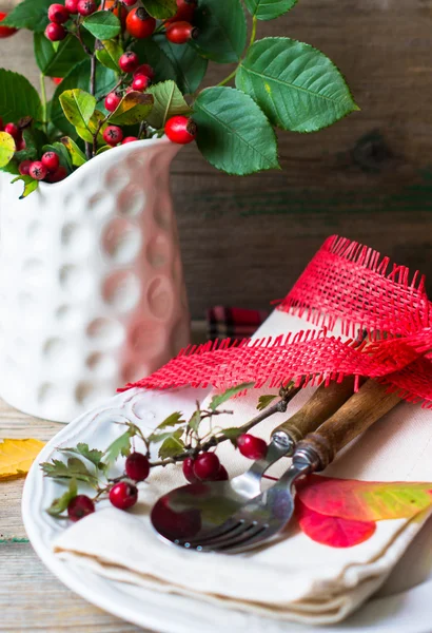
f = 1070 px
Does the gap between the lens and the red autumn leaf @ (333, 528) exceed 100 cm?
No.
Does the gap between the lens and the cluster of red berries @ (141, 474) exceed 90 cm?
No.
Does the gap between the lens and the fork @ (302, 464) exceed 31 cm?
Yes.
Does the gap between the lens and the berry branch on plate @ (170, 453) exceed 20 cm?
Yes.
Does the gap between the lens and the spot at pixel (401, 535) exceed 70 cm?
No.
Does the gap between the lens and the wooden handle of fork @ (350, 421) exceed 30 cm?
Yes.
